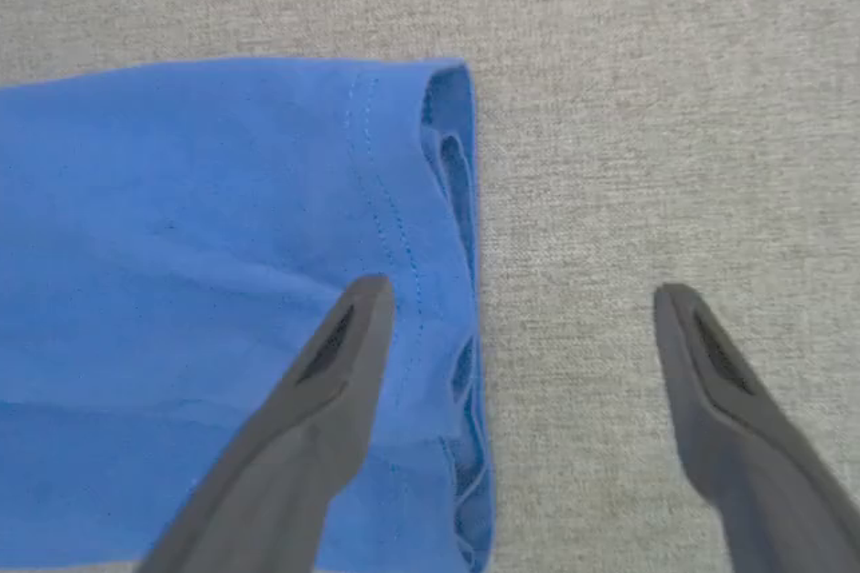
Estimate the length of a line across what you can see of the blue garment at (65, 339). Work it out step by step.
True size ≈ 13.2 cm
Opposite edges: (65, 80), (65, 564)
Size in the image = 564 − 80 = 484 px
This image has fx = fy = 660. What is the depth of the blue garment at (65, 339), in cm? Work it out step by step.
Depth = focal length × true size ÷ size in the image = 660 × 13.2 ÷ 484 = 18.0 cm
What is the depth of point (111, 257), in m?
0.17
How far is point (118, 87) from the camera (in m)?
0.17
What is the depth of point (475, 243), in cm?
15.2
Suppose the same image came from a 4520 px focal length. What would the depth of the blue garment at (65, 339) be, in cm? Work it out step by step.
Depth = focal length × true size ÷ size in the image = 4520 × 13.2 ÷ 484 = 123.3 cm
